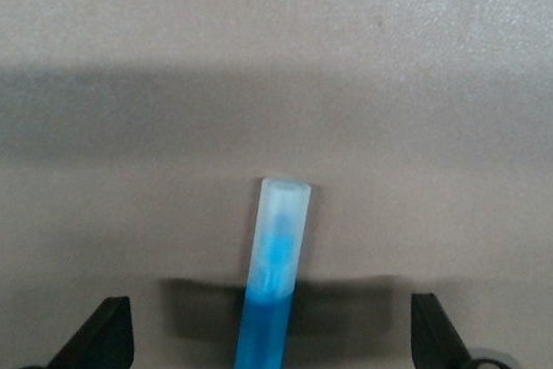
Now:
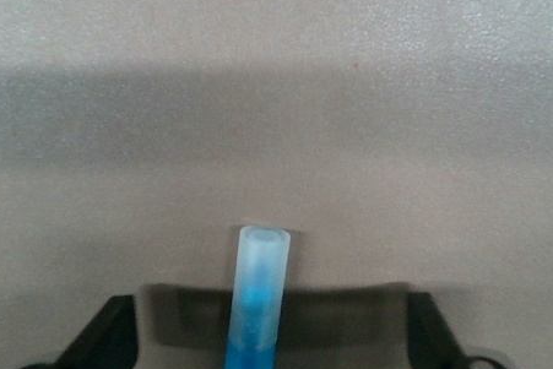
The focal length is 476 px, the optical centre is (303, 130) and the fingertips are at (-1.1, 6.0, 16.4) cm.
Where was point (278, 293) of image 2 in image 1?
[297, 245]
